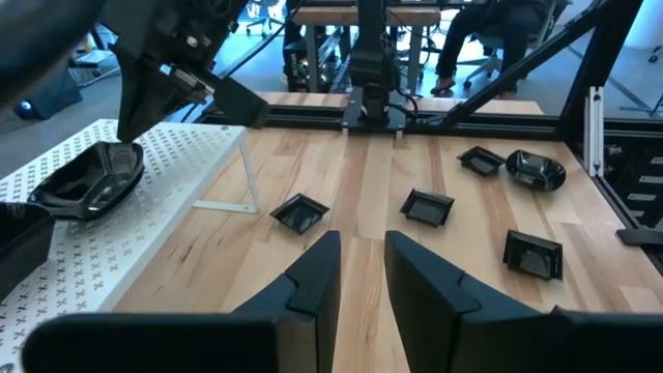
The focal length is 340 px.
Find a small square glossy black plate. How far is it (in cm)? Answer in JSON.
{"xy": [297, 213], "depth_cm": 48.3}
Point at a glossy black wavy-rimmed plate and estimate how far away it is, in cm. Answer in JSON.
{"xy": [84, 190], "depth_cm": 30.9}
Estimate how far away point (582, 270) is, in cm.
39.6
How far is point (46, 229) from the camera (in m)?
0.24
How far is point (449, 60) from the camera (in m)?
2.73
